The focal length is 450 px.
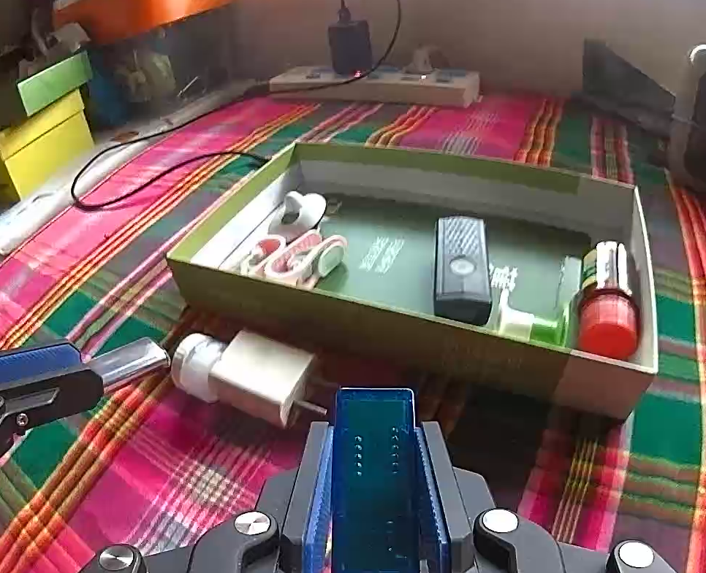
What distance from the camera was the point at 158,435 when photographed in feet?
0.619

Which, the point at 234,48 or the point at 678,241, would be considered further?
the point at 234,48

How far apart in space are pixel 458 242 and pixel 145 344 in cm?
16.3

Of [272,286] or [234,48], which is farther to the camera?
[234,48]

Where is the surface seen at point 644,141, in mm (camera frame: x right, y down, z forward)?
(305, -161, 387)

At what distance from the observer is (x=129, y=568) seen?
0.059 meters

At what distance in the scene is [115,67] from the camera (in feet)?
1.862

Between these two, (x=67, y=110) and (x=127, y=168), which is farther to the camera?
(x=67, y=110)

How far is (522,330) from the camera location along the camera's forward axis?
0.584 feet

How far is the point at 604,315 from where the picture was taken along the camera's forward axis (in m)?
0.176

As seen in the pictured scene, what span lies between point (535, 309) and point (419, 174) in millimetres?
130

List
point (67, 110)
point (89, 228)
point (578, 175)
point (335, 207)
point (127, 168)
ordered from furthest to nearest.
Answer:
point (67, 110) > point (127, 168) > point (89, 228) > point (335, 207) > point (578, 175)

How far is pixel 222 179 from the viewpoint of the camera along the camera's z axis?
1.238 feet

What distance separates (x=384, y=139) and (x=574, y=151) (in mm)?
176

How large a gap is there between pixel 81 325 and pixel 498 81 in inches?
21.05

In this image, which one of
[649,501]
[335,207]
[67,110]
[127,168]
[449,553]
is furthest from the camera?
[67,110]

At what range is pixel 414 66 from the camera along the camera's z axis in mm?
493

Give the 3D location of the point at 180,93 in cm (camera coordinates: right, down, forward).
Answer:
(-26.1, -29.7, 60.3)

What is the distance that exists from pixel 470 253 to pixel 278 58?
22.52 inches

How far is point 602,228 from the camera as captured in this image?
259 mm

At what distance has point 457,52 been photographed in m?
0.521

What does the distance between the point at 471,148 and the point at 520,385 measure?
0.812ft

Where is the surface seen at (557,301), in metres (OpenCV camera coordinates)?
(0.107, 0.007, 0.220)
